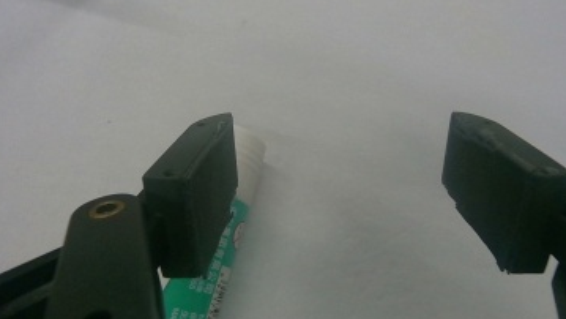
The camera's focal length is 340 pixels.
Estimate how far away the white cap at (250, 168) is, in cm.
12.6
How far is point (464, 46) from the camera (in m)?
0.18
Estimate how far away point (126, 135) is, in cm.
15.0
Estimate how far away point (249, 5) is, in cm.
19.1
